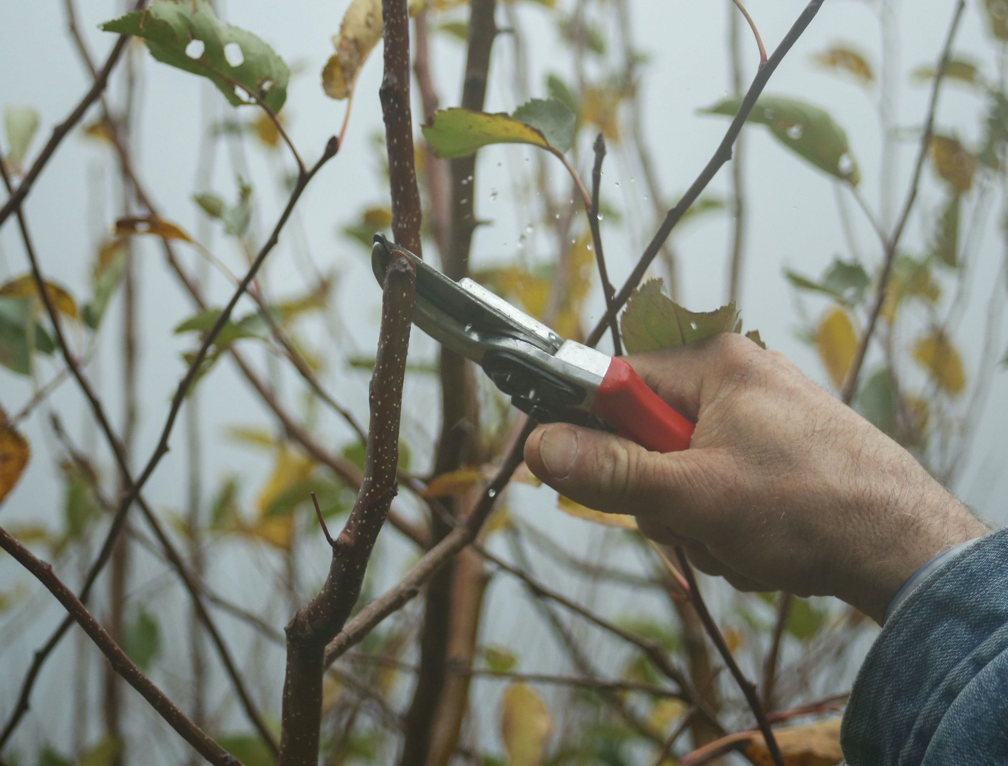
Looking at this photo, what's the depth of the green leaf at [800, 132]? Give it in inches.
17.8

Could you tell me how far apart the pruning shears at [537, 358] and the thin twig at [598, 242] really are? Give it in inches.
2.0

Length of the straight line joining the surface at [976, 613] and the green leaf at [800, 132]? Give it in inches.
8.5

Length of the straight line joining the surface at [802, 531] and the surface at [845, 528]? Give it in inches.
0.7

How far does the thin twig at [598, 242] lie from the point of view of this shot? Give it in inches.
15.3

Guess how far the pruning shears is from the lens. Give it in inches.
15.1

How far back from the lens is the surface at [845, 528]? Give it in inches.
15.6

